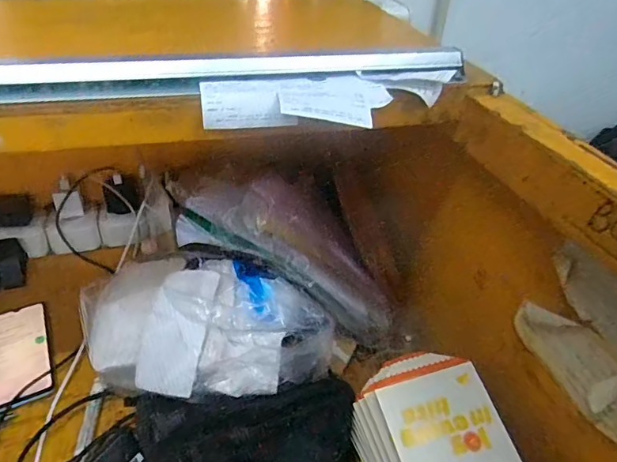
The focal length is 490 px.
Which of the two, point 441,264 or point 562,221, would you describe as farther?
point 441,264

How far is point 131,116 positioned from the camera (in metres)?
0.388

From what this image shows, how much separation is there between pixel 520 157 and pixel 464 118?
0.294 ft

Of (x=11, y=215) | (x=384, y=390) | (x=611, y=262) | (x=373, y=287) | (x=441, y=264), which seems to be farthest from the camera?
(x=11, y=215)

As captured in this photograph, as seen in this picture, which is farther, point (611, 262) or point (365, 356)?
point (365, 356)

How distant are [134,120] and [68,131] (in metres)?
0.053

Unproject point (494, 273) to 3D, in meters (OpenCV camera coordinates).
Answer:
(0.199, 0.044, 0.528)

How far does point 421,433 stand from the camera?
471 millimetres

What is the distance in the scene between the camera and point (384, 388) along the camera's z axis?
0.488 m

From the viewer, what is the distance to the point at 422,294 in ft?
2.124

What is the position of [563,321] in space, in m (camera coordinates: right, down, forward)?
(0.218, 0.077, 0.427)

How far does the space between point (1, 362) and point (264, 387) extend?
1.187 ft

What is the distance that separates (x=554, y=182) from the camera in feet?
1.210

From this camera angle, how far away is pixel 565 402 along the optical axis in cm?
44.4

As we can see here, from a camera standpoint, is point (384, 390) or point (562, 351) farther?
point (384, 390)

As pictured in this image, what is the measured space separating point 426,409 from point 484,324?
0.131m

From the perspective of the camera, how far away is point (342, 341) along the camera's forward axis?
658mm

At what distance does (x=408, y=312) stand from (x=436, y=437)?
21.9cm

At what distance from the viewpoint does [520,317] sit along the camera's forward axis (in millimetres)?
477

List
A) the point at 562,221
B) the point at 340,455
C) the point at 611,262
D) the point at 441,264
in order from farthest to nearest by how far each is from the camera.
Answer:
the point at 441,264 → the point at 340,455 → the point at 562,221 → the point at 611,262

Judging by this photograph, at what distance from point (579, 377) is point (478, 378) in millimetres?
97

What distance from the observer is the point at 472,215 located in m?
0.538

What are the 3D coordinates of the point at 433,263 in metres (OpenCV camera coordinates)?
(0.157, 0.040, 0.623)
